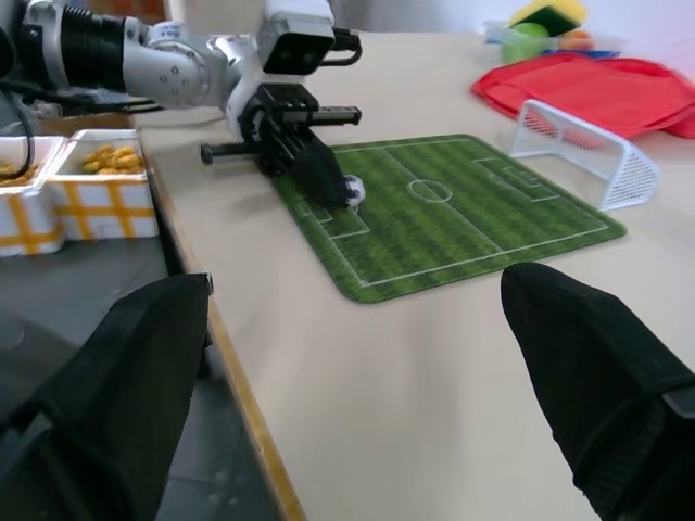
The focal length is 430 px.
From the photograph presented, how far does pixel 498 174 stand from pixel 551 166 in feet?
0.220

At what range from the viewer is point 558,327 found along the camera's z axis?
0.253ft

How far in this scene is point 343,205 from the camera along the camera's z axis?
30.1 centimetres

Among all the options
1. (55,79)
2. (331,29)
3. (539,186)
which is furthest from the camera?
(539,186)

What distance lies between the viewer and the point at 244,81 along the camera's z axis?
0.308m

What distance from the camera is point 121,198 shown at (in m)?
1.395

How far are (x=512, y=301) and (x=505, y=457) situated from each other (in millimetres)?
103

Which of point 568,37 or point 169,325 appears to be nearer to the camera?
point 169,325

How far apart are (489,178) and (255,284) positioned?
23.5cm

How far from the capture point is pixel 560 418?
0.078m

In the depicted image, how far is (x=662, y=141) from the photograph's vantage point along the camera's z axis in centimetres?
49.4

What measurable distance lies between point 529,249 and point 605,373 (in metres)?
0.238

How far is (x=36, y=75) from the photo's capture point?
0.313 m

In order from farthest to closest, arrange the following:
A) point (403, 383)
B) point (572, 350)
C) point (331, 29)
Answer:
1. point (331, 29)
2. point (403, 383)
3. point (572, 350)

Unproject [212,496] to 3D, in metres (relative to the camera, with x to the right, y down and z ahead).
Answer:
(-0.266, 0.493, 0.882)

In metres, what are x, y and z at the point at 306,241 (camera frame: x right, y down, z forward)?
(-0.022, -0.011, 0.276)

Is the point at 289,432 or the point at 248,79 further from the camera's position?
the point at 248,79

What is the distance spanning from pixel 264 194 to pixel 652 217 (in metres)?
0.305

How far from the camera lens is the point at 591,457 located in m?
0.069

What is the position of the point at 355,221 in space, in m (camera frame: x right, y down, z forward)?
(0.010, -0.026, 0.296)

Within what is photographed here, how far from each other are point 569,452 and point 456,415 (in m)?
0.110

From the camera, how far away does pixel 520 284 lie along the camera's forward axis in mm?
89

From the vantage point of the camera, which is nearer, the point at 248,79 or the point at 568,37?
the point at 248,79
